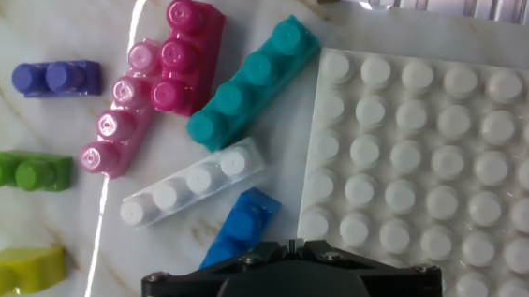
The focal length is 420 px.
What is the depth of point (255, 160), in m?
0.356
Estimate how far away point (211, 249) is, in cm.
33.5
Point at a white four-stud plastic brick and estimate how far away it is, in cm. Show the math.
Pixel: (233, 163)
Edges: (122, 218), (259, 151)
Span in the image = sqrt((259 - 122)^2 + (218 - 151)^2) = 153 px
True span ≈ 12.8 cm
Distance = focal length * true span / span in the image = 420 * 12.8 / 153 = 35.1 cm
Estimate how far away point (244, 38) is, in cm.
37.8
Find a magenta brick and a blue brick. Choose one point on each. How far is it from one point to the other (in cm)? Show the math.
Magenta brick: pixel (181, 92), depth ≈ 33.0 cm
Blue brick: pixel (274, 64), depth ≈ 32.1 cm
Offset across the image ≈ 7.6 cm
Depth offset = 33.0 - 32.1 = 0.9 cm
Distance = sqrt(offset across the image^2 + depth offset^2) = sqrt(7.6^2 + 0.9^2) = 7.7 cm
